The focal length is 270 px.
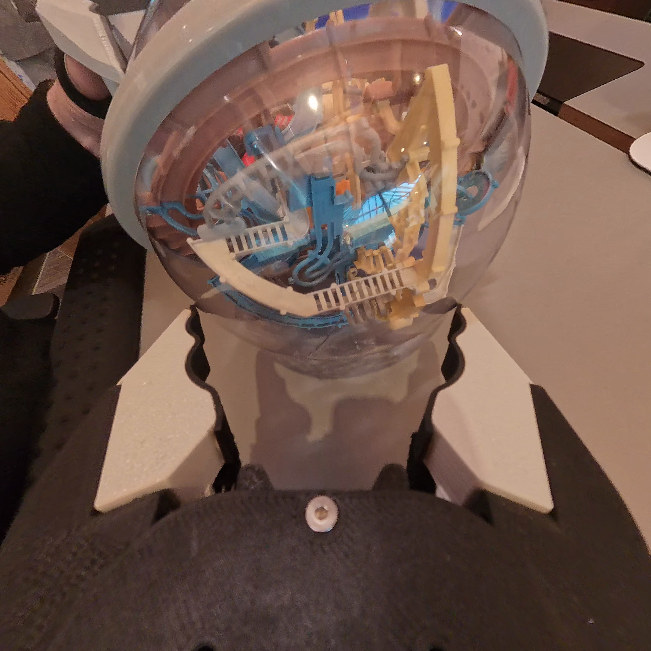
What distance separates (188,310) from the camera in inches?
4.63

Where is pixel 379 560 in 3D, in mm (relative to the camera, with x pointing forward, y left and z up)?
(44, -9, -38)

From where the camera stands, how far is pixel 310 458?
19.4 cm

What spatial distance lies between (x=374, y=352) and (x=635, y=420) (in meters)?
0.163

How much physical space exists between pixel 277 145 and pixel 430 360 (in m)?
0.176

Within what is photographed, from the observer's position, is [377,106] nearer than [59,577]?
No

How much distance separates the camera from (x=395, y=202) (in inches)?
3.33

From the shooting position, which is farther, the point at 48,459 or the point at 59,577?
the point at 48,459

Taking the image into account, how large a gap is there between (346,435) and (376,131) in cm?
17.8

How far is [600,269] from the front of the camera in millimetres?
205

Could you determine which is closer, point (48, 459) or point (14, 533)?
point (14, 533)

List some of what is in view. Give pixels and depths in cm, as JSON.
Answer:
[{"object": "ball", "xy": [317, 176], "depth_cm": 7.9}]

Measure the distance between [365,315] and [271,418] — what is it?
0.479ft

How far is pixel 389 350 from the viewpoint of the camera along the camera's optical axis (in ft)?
0.471

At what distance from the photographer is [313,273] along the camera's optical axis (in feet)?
0.309

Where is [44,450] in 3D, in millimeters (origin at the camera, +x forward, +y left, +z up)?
(227, 234, -104)

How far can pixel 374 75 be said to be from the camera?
0.234 feet

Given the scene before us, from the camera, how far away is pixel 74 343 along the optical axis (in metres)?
0.282
